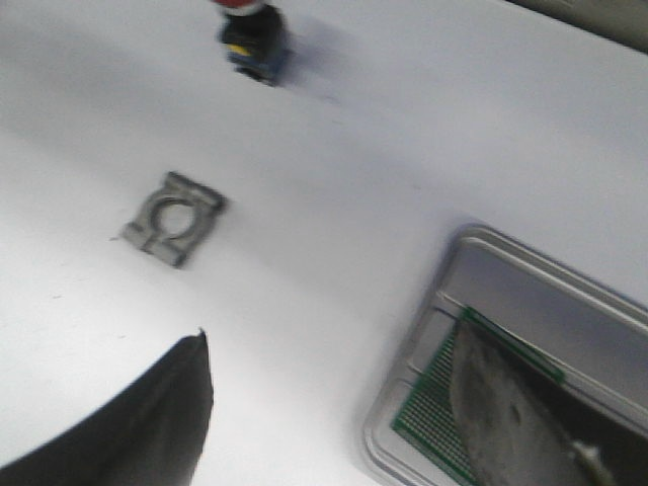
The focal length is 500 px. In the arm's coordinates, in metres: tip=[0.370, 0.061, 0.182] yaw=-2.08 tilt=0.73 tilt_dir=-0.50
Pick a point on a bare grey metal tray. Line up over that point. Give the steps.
Bare grey metal tray: at (583, 326)
Going straight down, the gripper lands at: (337, 400)
Gap right in the image ≈ 0.137 m
Gap up in the image ≈ 0.036 m
Image right, in the arm's axes = (cos(yaw), sin(yaw)) = (cos(-2.08), sin(-2.08)) = (-0.487, -0.873)
Image up, in the arm's axes = (-sin(yaw), cos(yaw)) = (0.873, -0.487)
Move = gap right × image right + gap up × image up = 0.137 × (-0.487, -0.873) + 0.036 × (0.873, -0.487) = (-0.035, -0.137) m
Goal = tip + move = (0.370, 0.061) + (-0.035, -0.137) = (0.335, -0.076) m
Distance to move = √((-0.035)² + (-0.137)²) = 0.141 m
Already lined up (within 0.02 m)? 0.141 ≥ 0.02, so no
